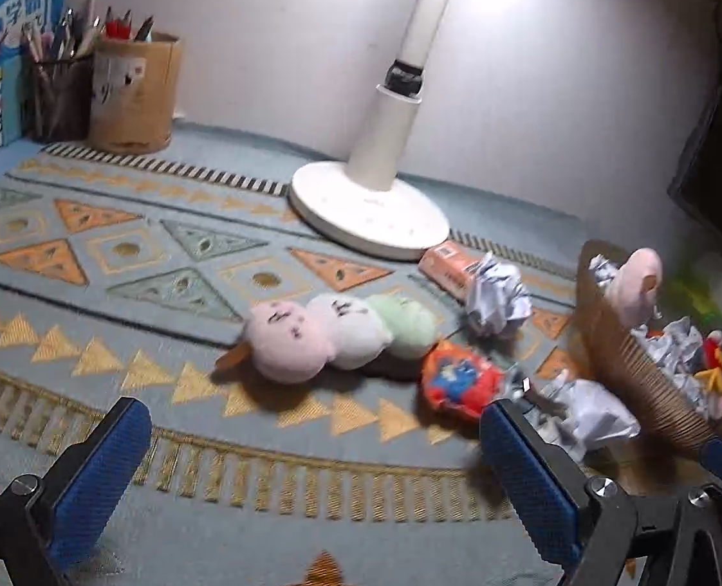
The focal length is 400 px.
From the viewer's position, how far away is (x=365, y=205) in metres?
0.357

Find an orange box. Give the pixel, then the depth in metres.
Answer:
(448, 266), 0.318 metres

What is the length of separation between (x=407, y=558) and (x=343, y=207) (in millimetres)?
275

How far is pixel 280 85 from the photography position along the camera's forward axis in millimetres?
388

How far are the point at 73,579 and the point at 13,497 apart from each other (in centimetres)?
8.3

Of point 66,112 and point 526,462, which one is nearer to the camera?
point 526,462

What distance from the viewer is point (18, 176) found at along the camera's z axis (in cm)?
24.9

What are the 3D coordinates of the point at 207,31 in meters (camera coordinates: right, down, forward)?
(-0.158, -0.287, 0.338)

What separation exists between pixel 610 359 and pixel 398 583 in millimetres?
212

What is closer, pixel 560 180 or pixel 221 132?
pixel 221 132

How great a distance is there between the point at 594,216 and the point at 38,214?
2.183 feet

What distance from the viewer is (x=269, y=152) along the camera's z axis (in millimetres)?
423

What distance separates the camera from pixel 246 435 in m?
0.170

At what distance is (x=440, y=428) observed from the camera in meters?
0.212

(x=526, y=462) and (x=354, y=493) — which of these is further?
(x=354, y=493)

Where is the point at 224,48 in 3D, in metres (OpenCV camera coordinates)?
(-0.141, -0.269, 0.354)

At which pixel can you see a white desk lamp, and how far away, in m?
(369, 205), 0.359 m

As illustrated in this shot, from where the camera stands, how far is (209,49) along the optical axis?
0.352 m

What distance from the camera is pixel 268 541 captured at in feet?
0.443
